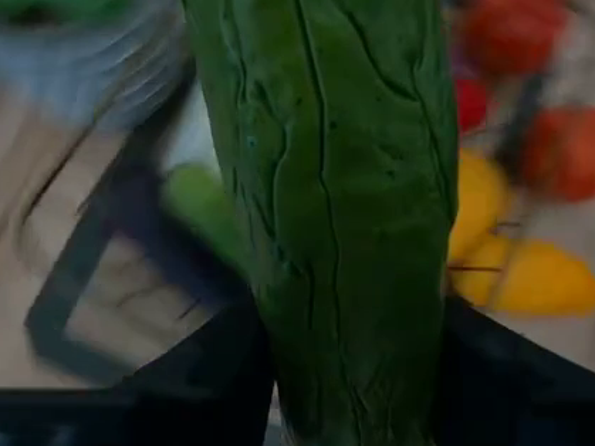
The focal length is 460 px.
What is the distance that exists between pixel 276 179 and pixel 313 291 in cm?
1.9

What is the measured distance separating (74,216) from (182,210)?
0.154 metres

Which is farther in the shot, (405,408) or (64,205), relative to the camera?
(64,205)

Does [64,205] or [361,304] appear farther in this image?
[64,205]

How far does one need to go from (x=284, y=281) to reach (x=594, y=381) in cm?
4.6

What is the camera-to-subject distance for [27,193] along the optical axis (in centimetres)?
33.1

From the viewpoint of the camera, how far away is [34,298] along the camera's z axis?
1.050 ft

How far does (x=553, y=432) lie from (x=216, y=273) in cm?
18.5

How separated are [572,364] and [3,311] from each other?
35.0 cm

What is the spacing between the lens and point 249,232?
7.4 centimetres

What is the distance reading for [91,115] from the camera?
307 mm

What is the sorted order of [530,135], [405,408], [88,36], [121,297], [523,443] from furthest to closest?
1. [530,135]
2. [121,297]
3. [88,36]
4. [405,408]
5. [523,443]

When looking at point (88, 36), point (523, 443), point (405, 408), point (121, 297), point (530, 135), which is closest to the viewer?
point (523, 443)

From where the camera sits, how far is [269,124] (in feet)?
0.205

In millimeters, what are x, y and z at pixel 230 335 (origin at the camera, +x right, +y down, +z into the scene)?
(-11, 19, 76)

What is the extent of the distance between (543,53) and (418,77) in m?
0.358

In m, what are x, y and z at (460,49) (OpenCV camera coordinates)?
(0.140, -0.149, 0.391)

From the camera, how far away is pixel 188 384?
0.060 metres

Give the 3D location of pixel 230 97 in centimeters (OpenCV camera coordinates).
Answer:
(-0.9, -1.7, 6.4)

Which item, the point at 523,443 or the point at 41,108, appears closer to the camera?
the point at 523,443

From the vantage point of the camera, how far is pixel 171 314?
0.330 meters

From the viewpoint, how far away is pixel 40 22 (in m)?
0.215

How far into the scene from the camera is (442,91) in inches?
2.53
